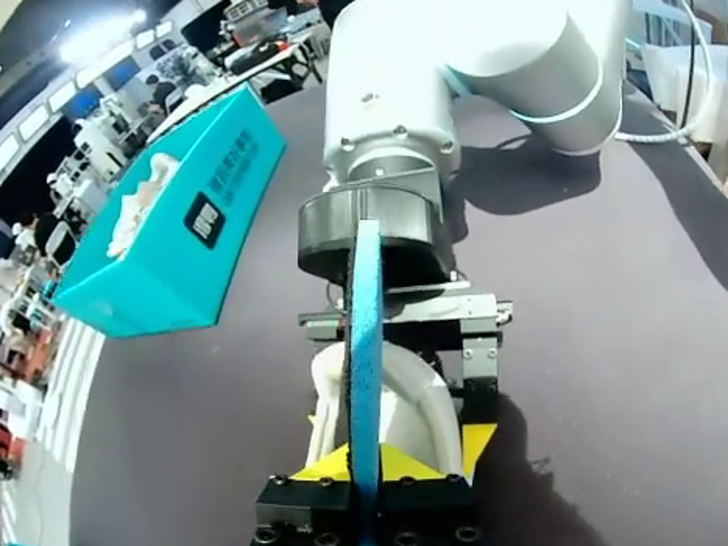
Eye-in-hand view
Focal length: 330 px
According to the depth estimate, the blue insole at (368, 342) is 8.1 cm from the camera.
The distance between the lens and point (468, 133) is 39.4 cm.
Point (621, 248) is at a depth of 23.0 cm.
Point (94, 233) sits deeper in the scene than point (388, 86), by 24.9 cm.
